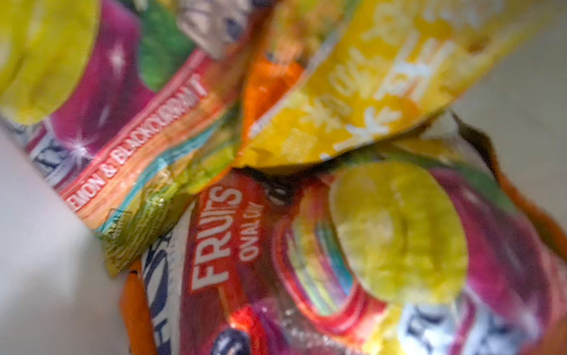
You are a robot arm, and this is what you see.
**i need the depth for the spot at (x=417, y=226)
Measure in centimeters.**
9.2 cm

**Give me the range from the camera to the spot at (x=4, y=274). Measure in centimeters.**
10.1 cm

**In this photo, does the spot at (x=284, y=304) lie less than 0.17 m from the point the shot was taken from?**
Yep

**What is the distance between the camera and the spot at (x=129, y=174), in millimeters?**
87 mm

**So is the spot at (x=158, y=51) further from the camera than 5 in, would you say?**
Nope

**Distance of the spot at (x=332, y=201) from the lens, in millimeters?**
93 mm

